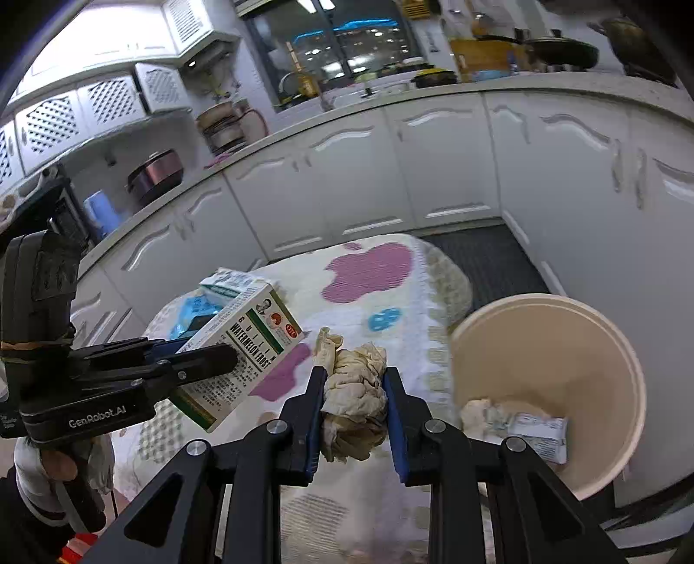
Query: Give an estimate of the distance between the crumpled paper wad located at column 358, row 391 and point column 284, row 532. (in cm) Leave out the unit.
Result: 15.0
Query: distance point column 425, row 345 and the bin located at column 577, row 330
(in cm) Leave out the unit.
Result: 24.4
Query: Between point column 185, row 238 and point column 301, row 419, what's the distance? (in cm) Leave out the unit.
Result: 120.8
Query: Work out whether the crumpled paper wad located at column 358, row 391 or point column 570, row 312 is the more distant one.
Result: point column 570, row 312
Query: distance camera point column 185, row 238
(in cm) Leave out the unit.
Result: 99.9
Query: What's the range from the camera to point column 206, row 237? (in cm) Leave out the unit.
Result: 112.4
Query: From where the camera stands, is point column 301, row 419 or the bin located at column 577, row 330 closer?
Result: point column 301, row 419
